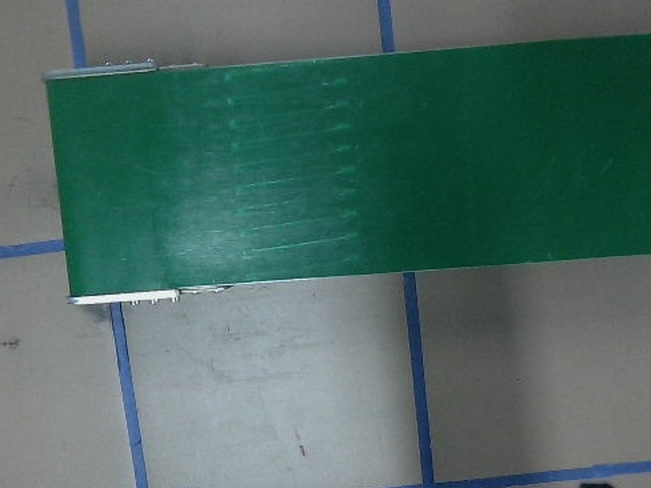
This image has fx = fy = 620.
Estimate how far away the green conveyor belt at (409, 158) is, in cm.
42.5
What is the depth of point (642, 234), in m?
0.427
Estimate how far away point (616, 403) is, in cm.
51.1
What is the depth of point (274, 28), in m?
0.484
